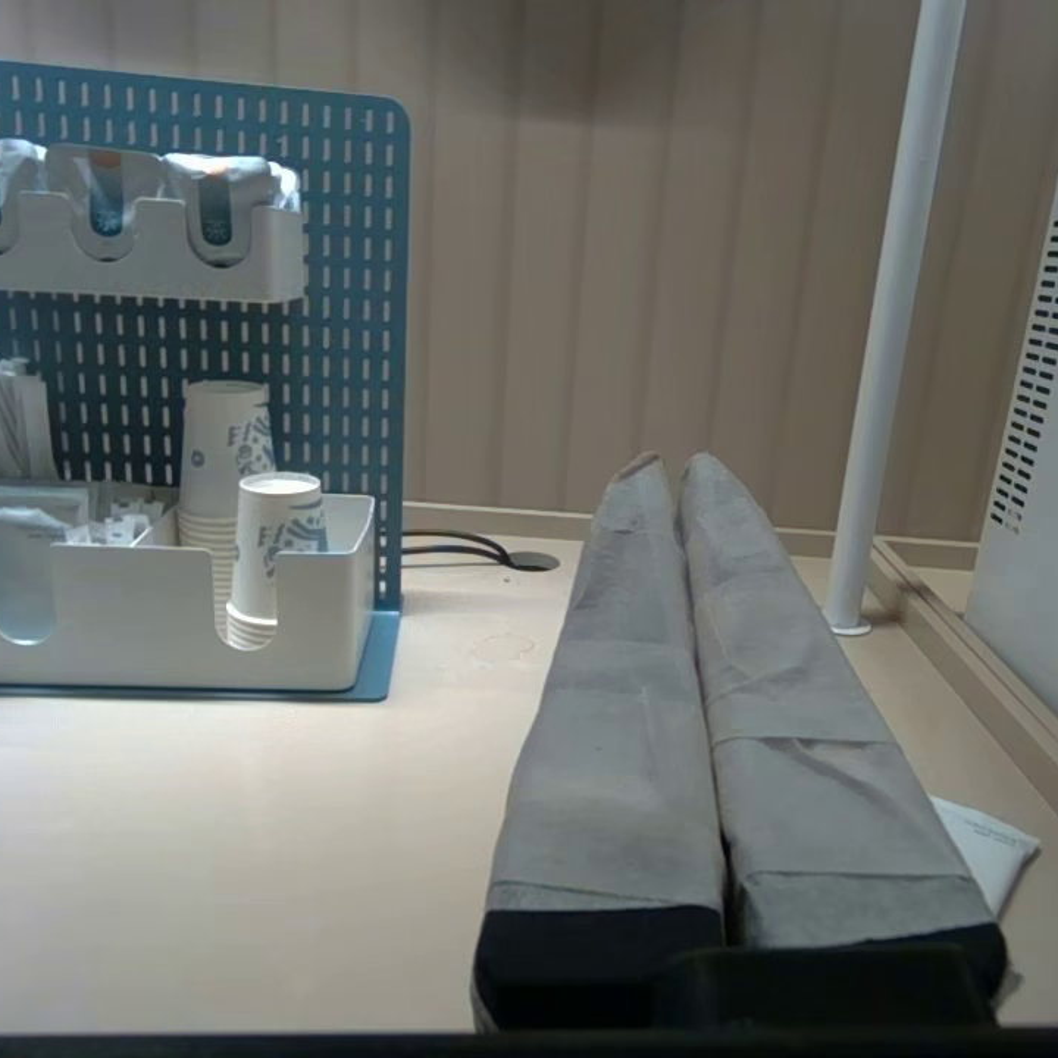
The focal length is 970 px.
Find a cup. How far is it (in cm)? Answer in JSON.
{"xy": [228, 406], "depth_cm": 65.8}
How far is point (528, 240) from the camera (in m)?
0.942
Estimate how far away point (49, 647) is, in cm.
61.6
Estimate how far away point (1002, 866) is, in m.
0.521
